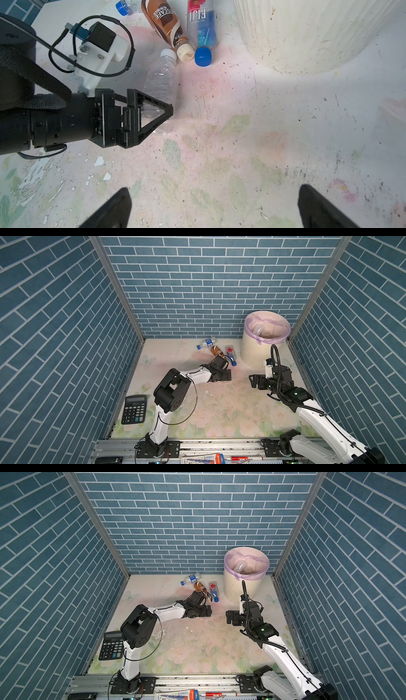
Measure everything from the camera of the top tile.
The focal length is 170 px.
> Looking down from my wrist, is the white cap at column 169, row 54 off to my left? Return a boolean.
True
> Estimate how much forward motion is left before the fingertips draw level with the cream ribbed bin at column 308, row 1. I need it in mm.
133
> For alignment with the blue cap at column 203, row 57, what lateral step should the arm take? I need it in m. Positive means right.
-0.012
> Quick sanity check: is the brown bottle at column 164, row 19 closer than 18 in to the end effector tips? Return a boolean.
True
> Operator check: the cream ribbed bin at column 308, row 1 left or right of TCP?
right
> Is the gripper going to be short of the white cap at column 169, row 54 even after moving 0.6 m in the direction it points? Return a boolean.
False
